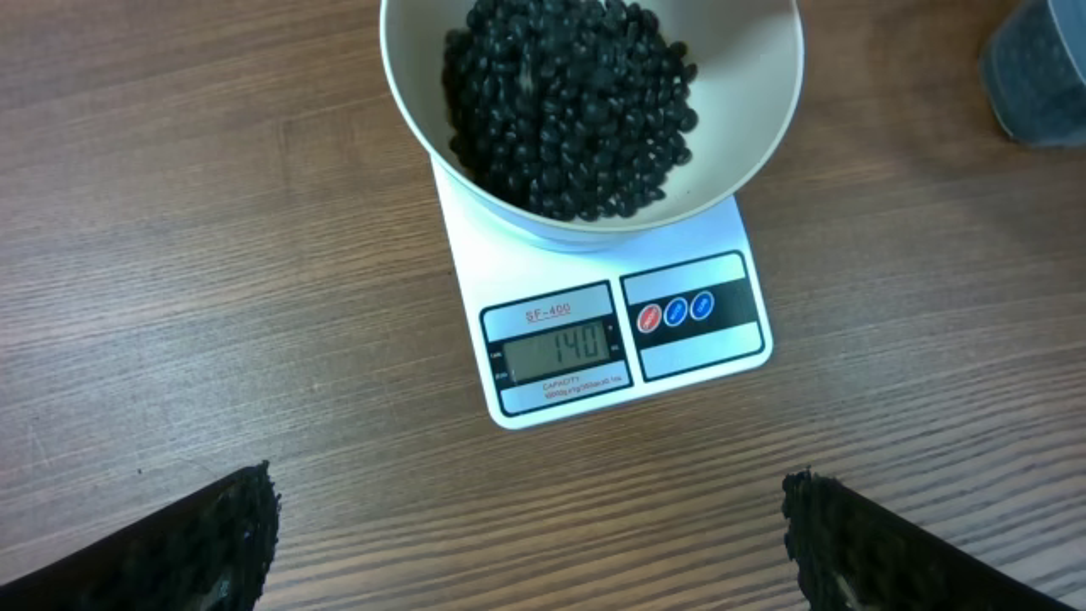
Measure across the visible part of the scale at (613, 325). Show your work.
Actual size: about 15.0 cm
Edges: (463, 300), (744, 232)
Size in the image = sqrt((744 - 463)^2 + (300 - 232)^2) = 289 px
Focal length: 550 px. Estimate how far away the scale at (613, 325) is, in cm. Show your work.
Depth = focal length * actual size / size in the image = 550 * 15.0 / 289 = 28.5 cm
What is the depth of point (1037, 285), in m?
0.323
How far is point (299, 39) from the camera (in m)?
0.316
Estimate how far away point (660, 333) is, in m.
0.282
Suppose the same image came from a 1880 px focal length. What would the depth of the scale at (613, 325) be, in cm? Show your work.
Depth = focal length * actual size / size in the image = 1880 * 15.0 / 289 = 97.6 cm
